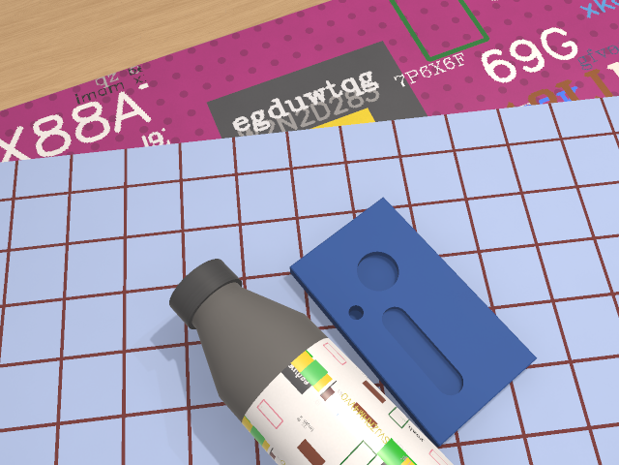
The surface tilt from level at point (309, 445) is 28°.
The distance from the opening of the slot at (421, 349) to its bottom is 0.3 centimeters.
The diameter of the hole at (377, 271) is 2.0 centimeters.
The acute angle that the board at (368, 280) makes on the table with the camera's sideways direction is 51°.
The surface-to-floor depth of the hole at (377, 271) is 0.5 centimeters.
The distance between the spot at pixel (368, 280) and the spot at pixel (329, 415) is 8.3 centimeters.
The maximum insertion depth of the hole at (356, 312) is 0.8 centimeters.
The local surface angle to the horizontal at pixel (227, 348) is 34°.
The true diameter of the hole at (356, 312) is 0.7 centimeters.
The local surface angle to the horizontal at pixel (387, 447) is 20°.
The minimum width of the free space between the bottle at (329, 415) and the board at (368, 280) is 0.8 centimeters.
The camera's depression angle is 66°.
